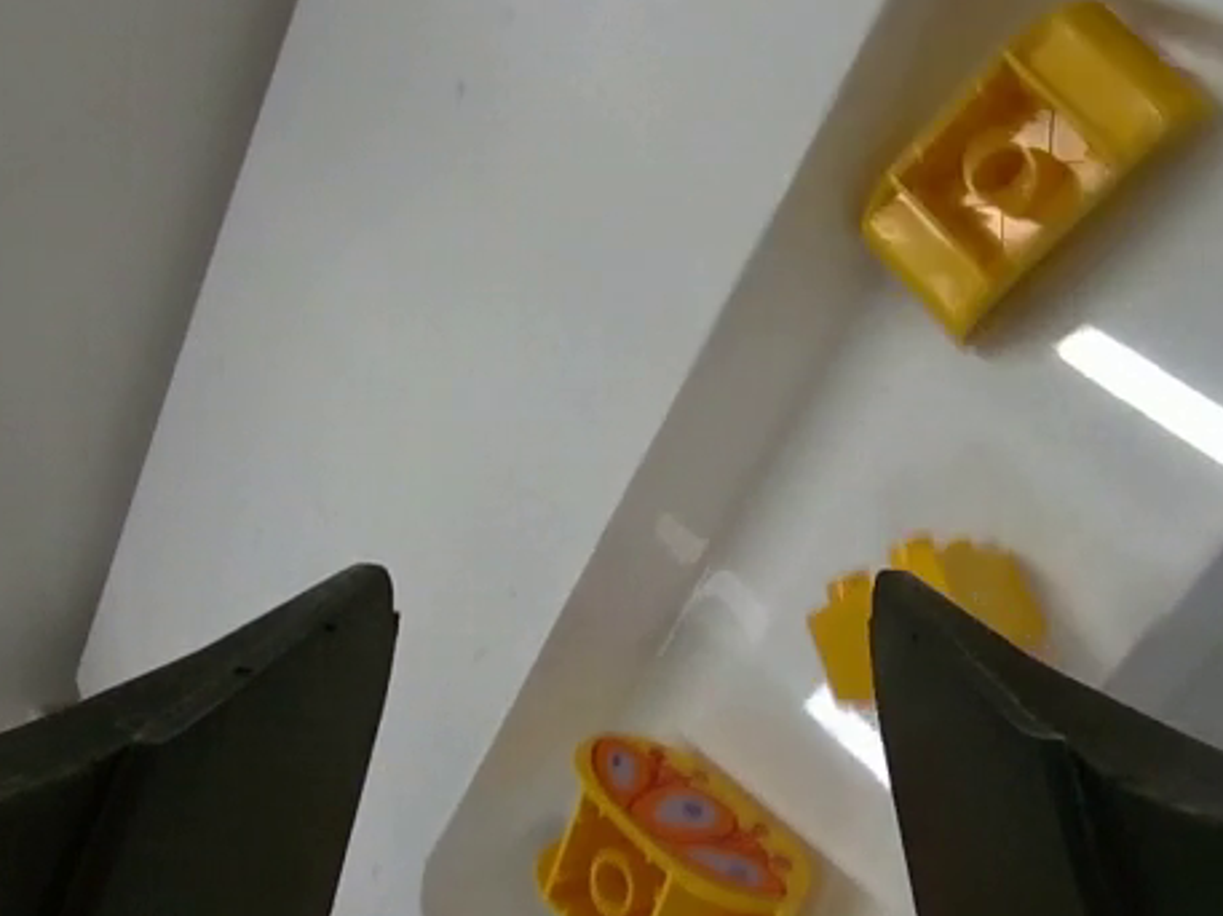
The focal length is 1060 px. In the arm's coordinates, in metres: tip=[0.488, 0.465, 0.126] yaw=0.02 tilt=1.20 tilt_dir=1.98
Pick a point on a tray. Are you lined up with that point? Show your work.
Tray: at (1218, 349)
Spot straight below the gripper: (956, 604)
Offset right in the picture ~ 0.054 m
Offset up in the picture ~ 0.043 m
Picture right, in the arm's axes = (cos(yaw), sin(yaw)) = (cos(0.02), sin(0.02)) = (1.000, 0.020)
Picture up, in the arm's axes = (-sin(yaw), cos(yaw)) = (-0.020, 1.000)
Move = offset right * picture right + offset up * picture up = 0.054 * (1.000, 0.020) + 0.043 * (-0.020, 1.000) = (0.053, 0.044) m
Goal = tip + move = (0.488, 0.465) + (0.053, 0.044) = (0.541, 0.509) m
Distance to move = sqrt(0.053**2 + 0.044**2) = 0.069 m
Lined up (within 0.02 m)? 0.069 >= 0.02, so no
